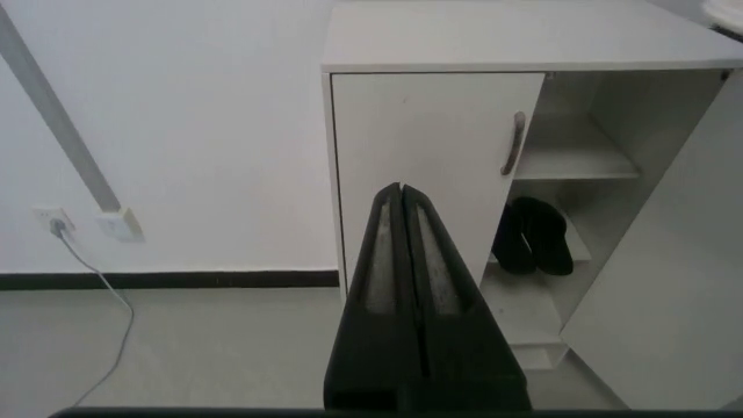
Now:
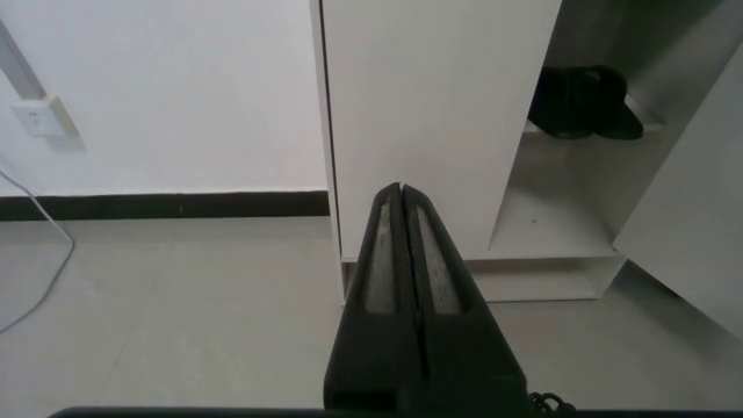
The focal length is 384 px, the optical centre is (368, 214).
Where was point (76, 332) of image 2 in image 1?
[146, 393]
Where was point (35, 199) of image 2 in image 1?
[102, 275]
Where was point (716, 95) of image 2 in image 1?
[617, 258]
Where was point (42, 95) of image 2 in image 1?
[118, 208]
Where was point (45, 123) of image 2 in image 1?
[119, 229]
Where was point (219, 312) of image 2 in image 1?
[256, 377]
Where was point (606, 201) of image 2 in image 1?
[557, 296]
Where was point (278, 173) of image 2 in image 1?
[299, 258]
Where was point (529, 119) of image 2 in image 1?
[493, 251]
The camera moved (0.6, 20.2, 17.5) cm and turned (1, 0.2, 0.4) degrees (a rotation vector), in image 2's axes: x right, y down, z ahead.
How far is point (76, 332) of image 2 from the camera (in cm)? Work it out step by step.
Match in image 1: (146, 393)
Lens distortion: small
With the camera's turn undone = (146, 393) rotated by (-1, -0.2, -0.4) degrees = (144, 403)
Parallax in y = 403 - 332 = 71 px
Pixels from centre = 403 - 214 = 189 px
Depth = (focal length × move down - pixels from centre × move ahead) / parallax = (384 × 20.2 - 189 × 17.5) / 71 = (7756.8 - 3307.5) / 71 = 4449.3 / 71 = 62.7 cm
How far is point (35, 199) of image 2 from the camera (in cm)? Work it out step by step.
Match in image 1: (102, 275)
Lens distortion: small
With the camera's turn undone = (102, 275) rotated by (-1, -0.2, -0.4) degrees = (100, 284)
Parallax in y = 284 - 199 = 85 px
Pixels from centre = 284 - 214 = 70 px
Depth = (focal length × move down - pixels from centre × move ahead) / parallax = (384 × 20.2 - 70 × 17.5) / 85 = (7756.8 - 1225) / 85 = 6531.8 / 85 = 76.8 cm
